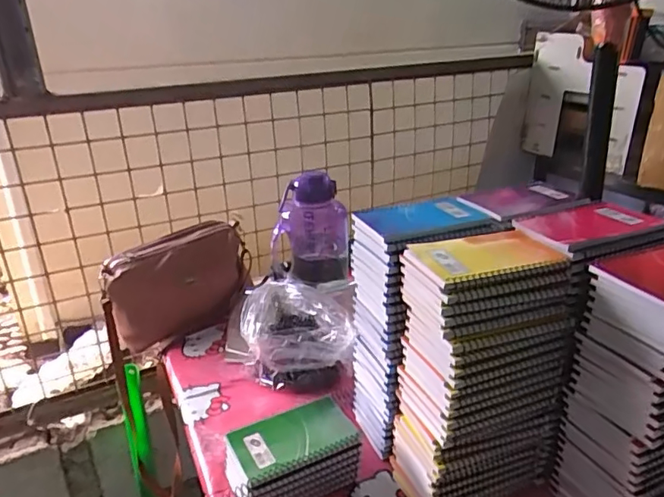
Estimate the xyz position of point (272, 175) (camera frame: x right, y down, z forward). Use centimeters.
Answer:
(-11.7, -14.5, 105.8)

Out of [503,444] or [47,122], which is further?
[47,122]

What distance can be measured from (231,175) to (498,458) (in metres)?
0.692

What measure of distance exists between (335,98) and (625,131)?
615mm

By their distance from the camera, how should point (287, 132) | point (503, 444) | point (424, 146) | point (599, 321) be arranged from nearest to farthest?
1. point (599, 321)
2. point (503, 444)
3. point (287, 132)
4. point (424, 146)

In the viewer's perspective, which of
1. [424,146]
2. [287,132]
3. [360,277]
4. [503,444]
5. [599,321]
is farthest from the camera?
[424,146]

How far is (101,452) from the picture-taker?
1006 mm

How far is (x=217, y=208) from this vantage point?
1.023 meters

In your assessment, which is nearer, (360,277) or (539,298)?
(539,298)

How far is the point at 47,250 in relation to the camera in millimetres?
911

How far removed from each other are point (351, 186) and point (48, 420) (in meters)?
0.752

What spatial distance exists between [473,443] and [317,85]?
0.740 m

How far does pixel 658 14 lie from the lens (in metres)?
1.172

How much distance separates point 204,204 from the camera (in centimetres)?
100.8

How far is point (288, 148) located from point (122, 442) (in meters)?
0.646

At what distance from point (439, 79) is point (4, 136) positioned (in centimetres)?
84.1

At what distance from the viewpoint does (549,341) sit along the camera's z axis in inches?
19.94

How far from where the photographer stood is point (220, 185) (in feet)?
3.338

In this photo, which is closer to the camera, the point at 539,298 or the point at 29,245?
the point at 539,298

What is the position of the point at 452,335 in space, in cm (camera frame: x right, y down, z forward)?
(10.7, 7.7, 47.3)

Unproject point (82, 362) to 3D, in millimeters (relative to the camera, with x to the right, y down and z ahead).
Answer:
(-473, 217, 1013)

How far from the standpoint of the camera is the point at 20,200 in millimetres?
865

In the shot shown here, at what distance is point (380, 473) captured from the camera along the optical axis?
2.048ft
